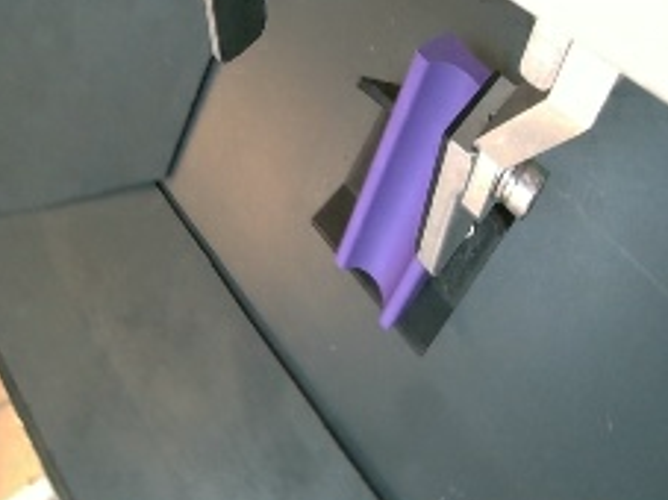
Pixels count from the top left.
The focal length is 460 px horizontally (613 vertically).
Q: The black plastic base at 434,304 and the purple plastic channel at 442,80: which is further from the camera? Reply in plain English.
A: I'd go with the black plastic base.
